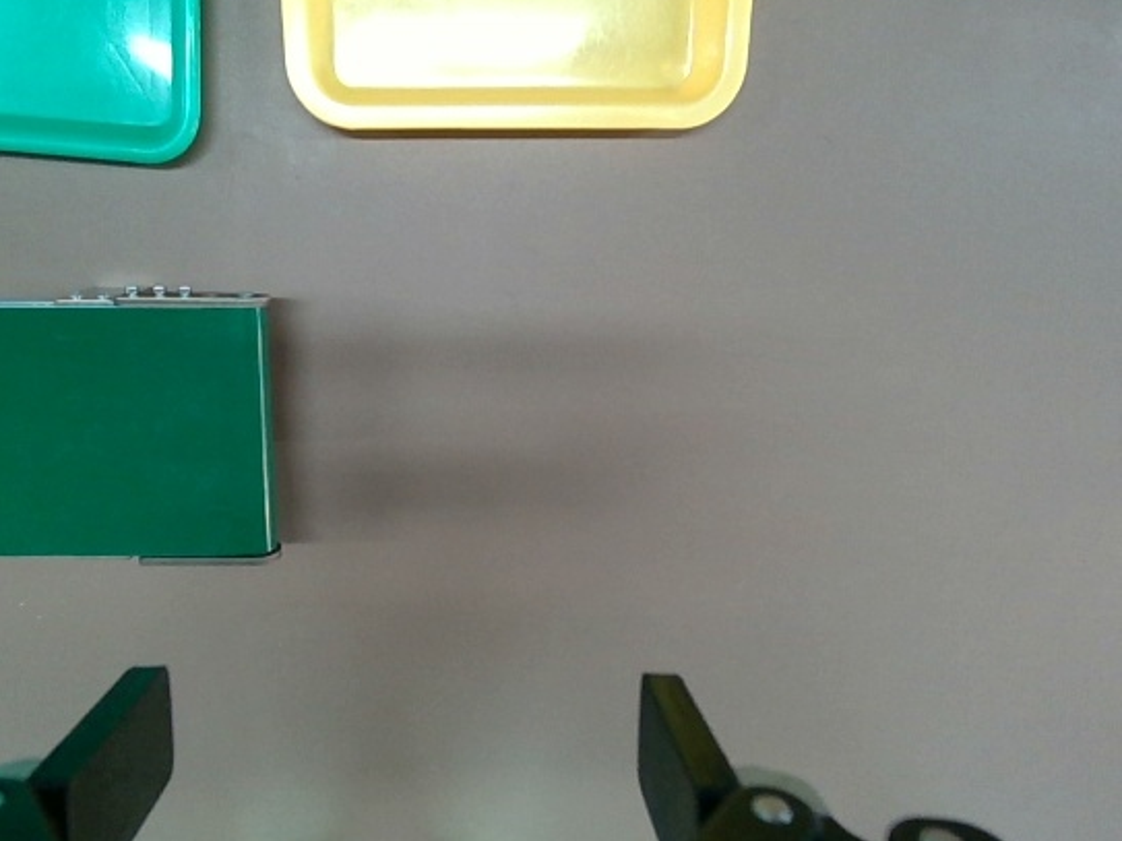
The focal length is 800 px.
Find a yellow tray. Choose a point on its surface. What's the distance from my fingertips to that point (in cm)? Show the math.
Where the fingertips would meet: pixel (413, 693), depth ≈ 16.4 cm
Yellow tray: pixel (430, 15), depth ≈ 46.8 cm
Ahead = object depth - fingertip depth = 46.8 - 16.4 = 30.4 cm
Right of the fingertips ≈ -1.0 cm
Down from the fingertips ≈ -28.7 cm
Total distance = √(ahead² + right² + down²) = √(30.4² + (-1.0)² + (-28.7)²) = 41.8 cm
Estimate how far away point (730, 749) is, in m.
0.610
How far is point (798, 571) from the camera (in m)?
0.573
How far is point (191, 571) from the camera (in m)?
0.554
